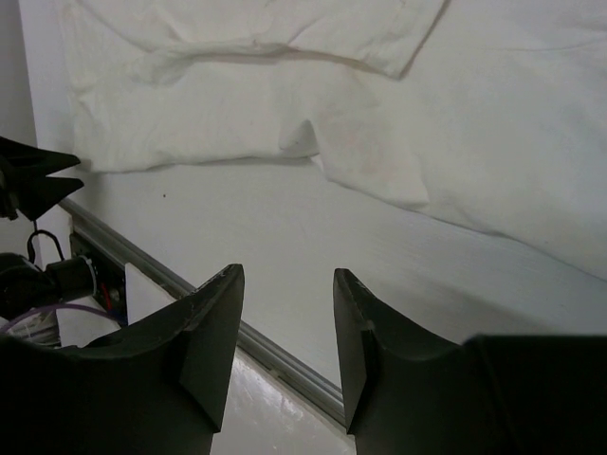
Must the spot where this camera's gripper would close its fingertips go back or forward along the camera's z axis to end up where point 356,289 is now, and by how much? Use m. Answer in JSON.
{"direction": "back", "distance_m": 0.033}

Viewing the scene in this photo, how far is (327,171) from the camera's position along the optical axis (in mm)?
257

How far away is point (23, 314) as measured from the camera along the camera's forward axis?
1.564 ft

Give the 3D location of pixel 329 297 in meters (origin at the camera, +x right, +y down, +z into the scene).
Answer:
(0.019, 0.048, 0.279)

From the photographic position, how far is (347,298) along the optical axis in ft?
0.390

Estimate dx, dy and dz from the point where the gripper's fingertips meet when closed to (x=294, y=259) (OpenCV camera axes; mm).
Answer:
(-1, 4, 146)

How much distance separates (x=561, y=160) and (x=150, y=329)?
18.3 centimetres

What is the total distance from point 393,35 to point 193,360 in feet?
0.658

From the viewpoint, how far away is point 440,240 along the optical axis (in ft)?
0.703

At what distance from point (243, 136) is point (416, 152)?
0.152m

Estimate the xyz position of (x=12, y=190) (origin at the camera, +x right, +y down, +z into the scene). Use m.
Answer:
(-0.343, -0.051, 0.432)

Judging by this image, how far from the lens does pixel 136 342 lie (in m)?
0.073

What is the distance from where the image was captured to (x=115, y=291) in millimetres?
554

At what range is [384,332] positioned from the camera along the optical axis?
8.2 centimetres

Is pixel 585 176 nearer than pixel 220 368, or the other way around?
pixel 220 368

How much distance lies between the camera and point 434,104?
201mm

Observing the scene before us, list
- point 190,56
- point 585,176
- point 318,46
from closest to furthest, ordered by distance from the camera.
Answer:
point 585,176, point 318,46, point 190,56

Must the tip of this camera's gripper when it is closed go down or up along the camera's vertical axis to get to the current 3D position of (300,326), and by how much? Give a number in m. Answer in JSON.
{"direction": "down", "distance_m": 0.061}

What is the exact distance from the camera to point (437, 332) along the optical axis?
226 millimetres

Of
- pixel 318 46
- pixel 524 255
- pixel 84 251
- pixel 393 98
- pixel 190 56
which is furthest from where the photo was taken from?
pixel 84 251

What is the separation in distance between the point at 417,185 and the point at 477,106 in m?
0.051

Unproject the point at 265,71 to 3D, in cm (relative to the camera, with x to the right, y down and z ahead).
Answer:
(-2.9, -12.1, 27.6)

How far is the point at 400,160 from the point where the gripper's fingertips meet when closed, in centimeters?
11.2

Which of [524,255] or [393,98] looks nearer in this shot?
[524,255]

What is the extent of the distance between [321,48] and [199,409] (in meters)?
0.224

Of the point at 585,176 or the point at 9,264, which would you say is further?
the point at 9,264

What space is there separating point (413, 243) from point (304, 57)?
0.471ft
